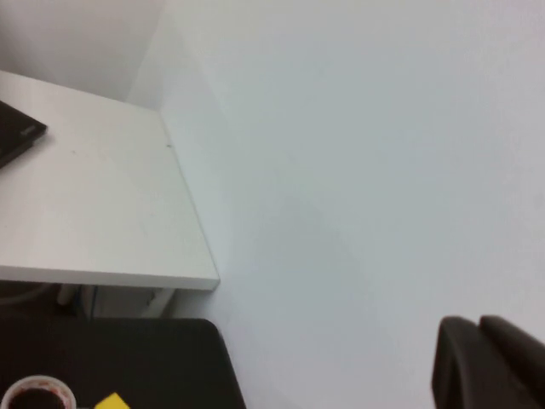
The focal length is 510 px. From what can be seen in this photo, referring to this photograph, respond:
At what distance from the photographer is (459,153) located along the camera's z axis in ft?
1.865

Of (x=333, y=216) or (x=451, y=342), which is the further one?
(x=333, y=216)

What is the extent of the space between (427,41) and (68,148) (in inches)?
29.58

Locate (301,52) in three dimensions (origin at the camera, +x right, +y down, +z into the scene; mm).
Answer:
(58, -253, 819)

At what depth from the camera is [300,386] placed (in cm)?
76.3

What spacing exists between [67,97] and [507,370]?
1.239 metres

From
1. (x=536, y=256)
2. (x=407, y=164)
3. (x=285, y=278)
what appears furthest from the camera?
(x=285, y=278)

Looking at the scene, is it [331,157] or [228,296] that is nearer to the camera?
[331,157]

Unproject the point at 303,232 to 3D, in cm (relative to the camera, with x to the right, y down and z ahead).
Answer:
(5.9, 3.2, 78.4)

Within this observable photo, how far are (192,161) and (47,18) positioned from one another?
520 millimetres

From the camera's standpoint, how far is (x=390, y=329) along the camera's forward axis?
635 millimetres

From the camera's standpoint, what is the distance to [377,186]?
664 mm

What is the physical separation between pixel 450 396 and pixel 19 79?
124.4 centimetres

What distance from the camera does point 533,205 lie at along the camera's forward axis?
0.498 meters

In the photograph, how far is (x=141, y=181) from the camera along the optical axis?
109.3 cm

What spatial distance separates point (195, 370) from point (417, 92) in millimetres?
541

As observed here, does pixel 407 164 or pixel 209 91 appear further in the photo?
pixel 209 91

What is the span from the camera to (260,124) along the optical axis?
2.970 feet

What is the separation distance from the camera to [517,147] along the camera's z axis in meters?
0.512

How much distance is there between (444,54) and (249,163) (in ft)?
1.367

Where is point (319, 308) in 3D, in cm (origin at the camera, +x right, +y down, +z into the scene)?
(7.9, 14.2, 74.2)

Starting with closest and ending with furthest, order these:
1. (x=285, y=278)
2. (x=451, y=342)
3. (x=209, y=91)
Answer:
(x=451, y=342) < (x=285, y=278) < (x=209, y=91)

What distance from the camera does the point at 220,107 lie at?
40.65 inches
